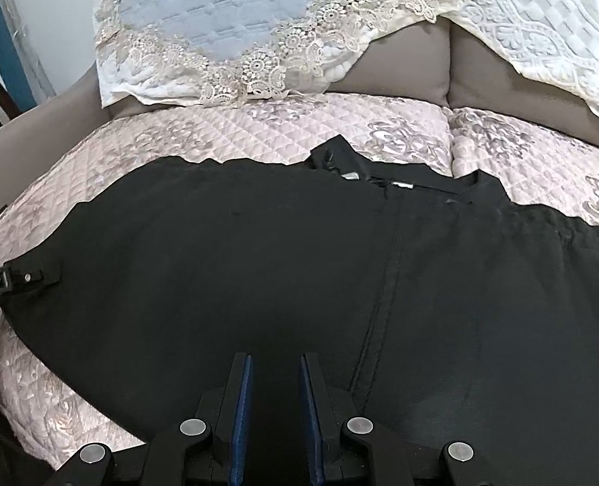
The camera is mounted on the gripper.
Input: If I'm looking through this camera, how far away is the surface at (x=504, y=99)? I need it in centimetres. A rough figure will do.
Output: I'd say 42 centimetres.
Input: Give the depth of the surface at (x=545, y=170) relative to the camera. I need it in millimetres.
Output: About 316 millimetres from the camera.
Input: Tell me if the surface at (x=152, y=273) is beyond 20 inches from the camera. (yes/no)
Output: No.
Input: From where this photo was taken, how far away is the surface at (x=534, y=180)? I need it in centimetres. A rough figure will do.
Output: I'd estimate 30 centimetres.
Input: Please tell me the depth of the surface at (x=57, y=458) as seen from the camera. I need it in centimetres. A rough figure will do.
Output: Approximately 14 centimetres.
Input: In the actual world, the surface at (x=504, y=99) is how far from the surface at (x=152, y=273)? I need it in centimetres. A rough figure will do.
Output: Estimated: 54 centimetres.
